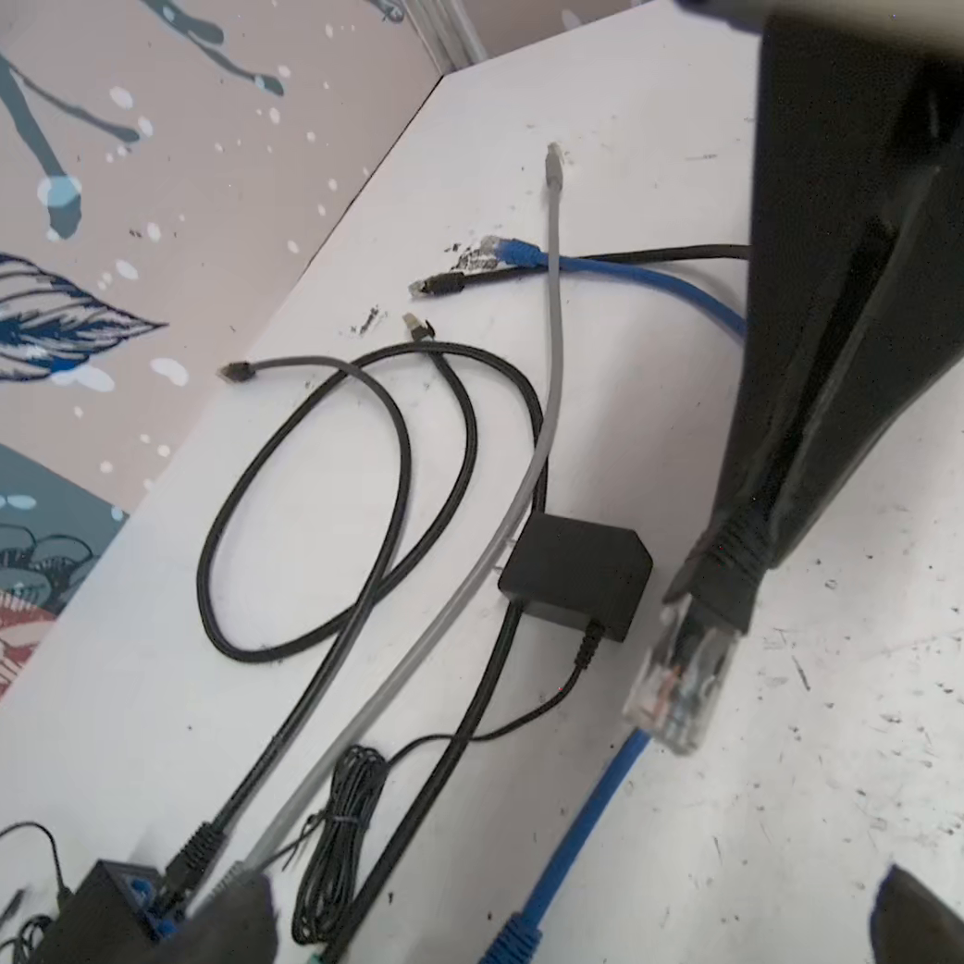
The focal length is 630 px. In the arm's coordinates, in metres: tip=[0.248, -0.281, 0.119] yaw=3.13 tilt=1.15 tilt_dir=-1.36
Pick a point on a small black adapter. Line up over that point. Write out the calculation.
Small black adapter: pixel (579, 564)
Spot straight below the gripper: (733, 960)
Gap right in the image ≈ -0.032 m
Gap up in the image ≈ 0.118 m
Image right, in the arm's axes = (cos(yaw), sin(yaw)) = (cos(3.13), sin(3.13)) = (-1.000, 0.012)
Image up, in the arm's axes = (-sin(yaw), cos(yaw)) = (-0.012, -1.000)
Move = gap right · image right + gap up · image up = -0.032 · (-1.000, 0.012) + 0.118 · (-0.012, -1.000) = (0.031, -0.118) m
Target = tip + move = (0.248, -0.281) + (0.031, -0.118) = (0.279, -0.399) m
Distance to move = √(0.031² + (-0.118)²) = 0.122 m
Lined up before the move (within 0.02 m)? 0.122 ≥ 0.02, so no
